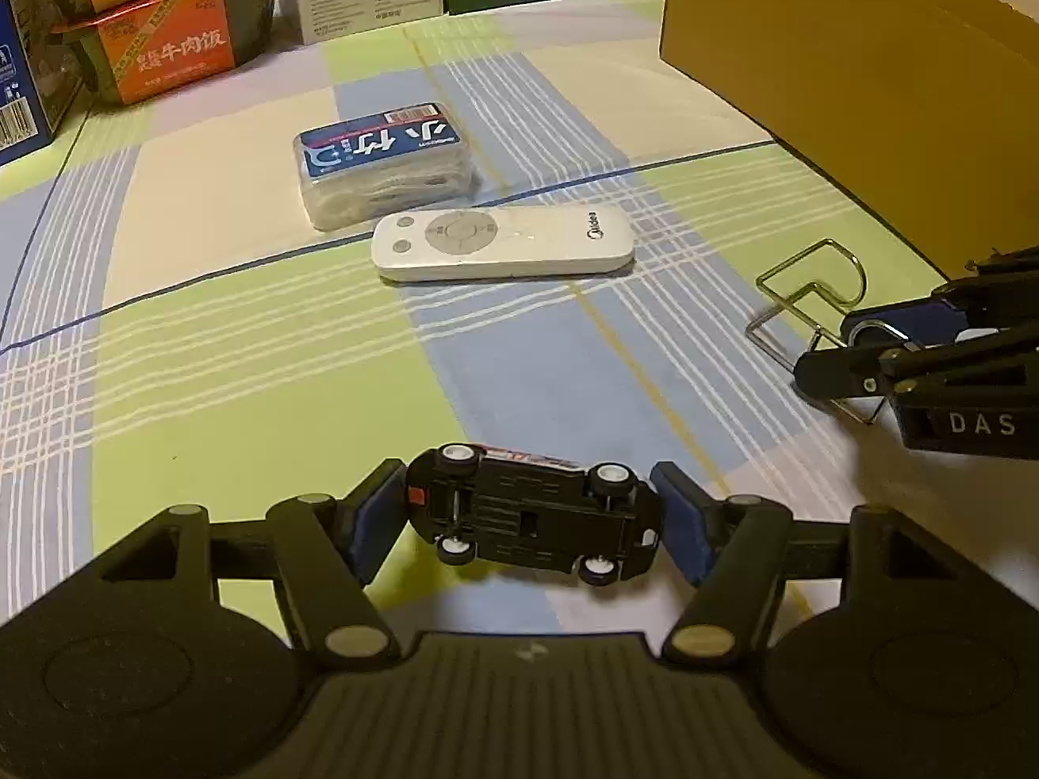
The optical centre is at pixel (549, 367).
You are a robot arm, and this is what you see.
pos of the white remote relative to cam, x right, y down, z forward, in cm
(-1.2, -3.5, 25.1)
